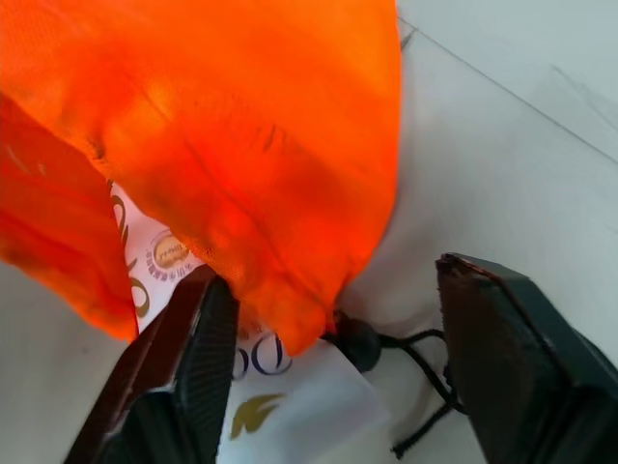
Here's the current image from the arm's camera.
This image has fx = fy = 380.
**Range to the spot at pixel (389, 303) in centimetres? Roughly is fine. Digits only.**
12

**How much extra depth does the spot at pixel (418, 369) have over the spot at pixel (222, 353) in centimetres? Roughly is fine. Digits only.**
4

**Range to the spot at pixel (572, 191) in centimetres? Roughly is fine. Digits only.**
14

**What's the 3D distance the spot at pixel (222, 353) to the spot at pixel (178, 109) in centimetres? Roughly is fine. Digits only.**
5

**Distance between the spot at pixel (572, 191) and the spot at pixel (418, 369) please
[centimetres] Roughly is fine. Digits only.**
9

